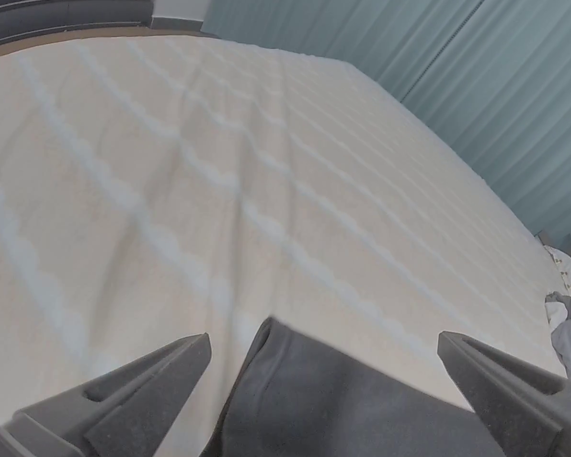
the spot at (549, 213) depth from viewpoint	1044 mm.
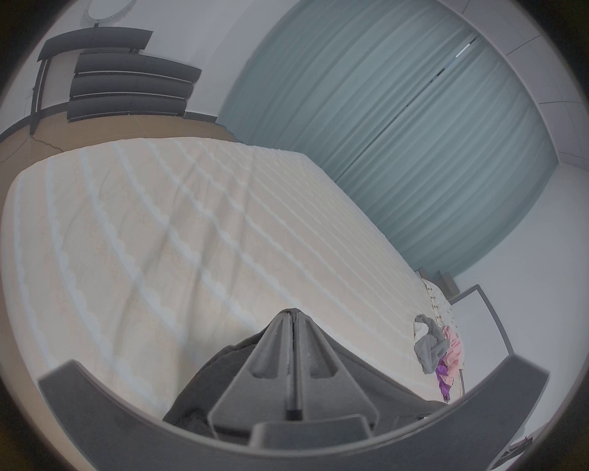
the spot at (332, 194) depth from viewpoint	880 mm.
